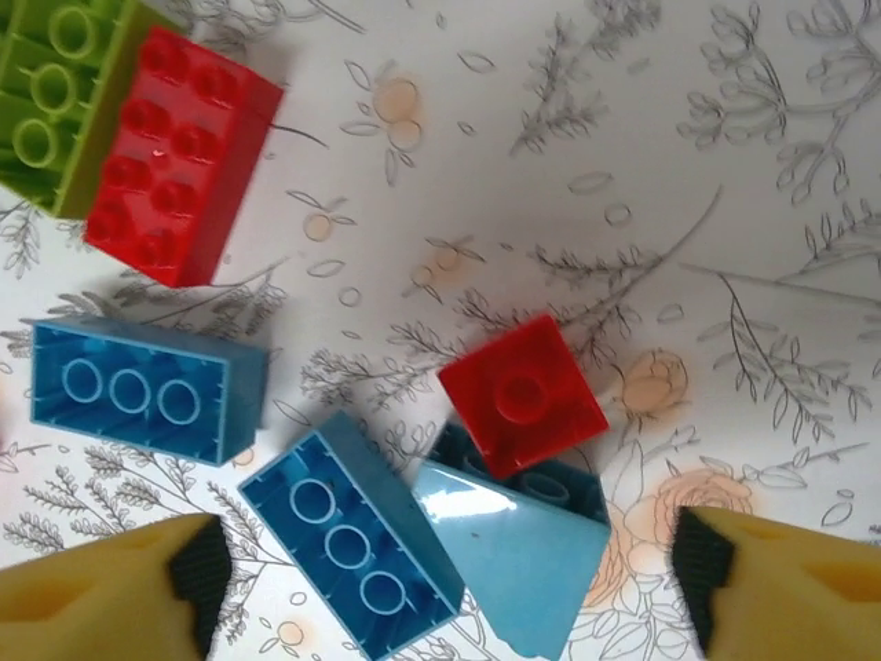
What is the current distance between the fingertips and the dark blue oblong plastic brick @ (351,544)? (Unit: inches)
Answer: approx 3 in
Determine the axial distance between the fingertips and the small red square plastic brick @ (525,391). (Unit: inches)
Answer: That'd be 2 in.
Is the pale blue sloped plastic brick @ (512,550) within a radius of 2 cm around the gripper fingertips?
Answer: No.
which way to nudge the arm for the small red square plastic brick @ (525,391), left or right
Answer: That's right.
